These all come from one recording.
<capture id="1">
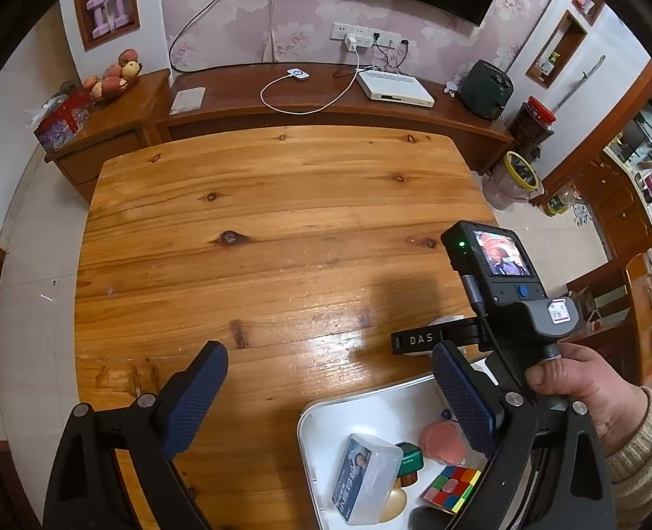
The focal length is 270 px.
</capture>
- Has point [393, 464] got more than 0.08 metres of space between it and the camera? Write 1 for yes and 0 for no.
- 1
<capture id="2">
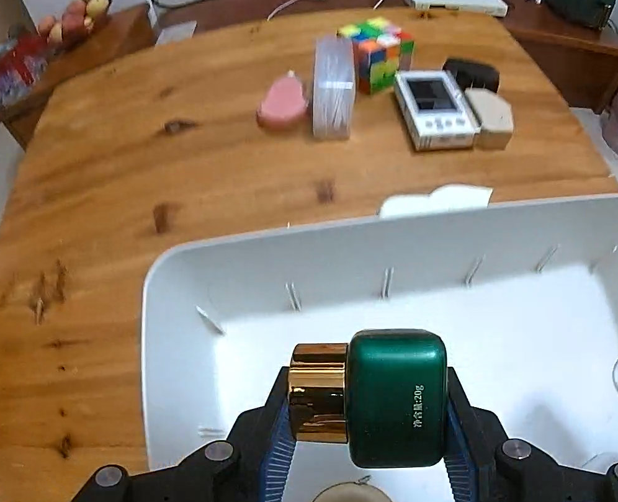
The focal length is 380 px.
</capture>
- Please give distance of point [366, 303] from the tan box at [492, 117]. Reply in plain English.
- The segment joining point [366, 303] and the tan box at [492, 117] has a length of 0.195 metres.
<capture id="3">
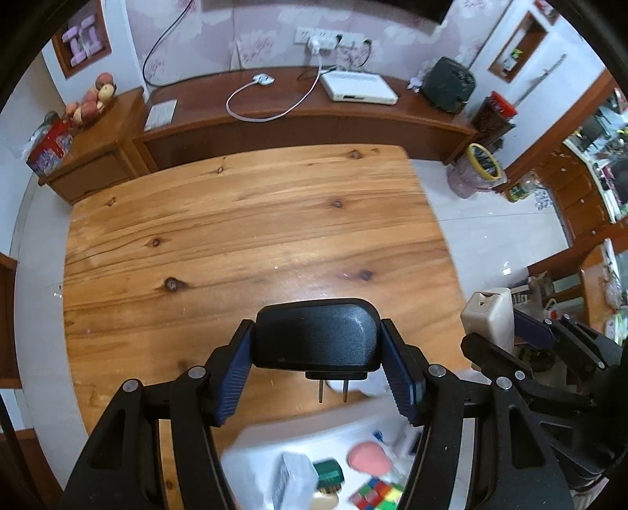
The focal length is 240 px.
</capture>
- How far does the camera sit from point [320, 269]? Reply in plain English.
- The distance from the camera to point [320, 269] is 0.305 metres.
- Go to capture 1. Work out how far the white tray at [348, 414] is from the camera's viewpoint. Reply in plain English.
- The range from the camera to the white tray at [348, 414] is 0.237 metres.
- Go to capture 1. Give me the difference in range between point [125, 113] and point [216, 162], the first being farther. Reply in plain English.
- The range offset of point [125, 113] beyond point [216, 162] is 0.250 metres.
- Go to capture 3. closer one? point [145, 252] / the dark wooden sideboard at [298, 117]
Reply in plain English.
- Comparing point [145, 252] with the dark wooden sideboard at [298, 117], the nearer to the camera is point [145, 252].
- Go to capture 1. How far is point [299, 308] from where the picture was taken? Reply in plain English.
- Looking through the camera, point [299, 308] is about 0.274 metres away.
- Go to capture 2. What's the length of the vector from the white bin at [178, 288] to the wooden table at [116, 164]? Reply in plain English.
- The real-world distance between the white bin at [178, 288] and the wooden table at [116, 164] is approximately 0.211 metres.
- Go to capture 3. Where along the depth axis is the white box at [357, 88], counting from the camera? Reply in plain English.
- The photo places the white box at [357, 88] at a depth of 0.827 metres.
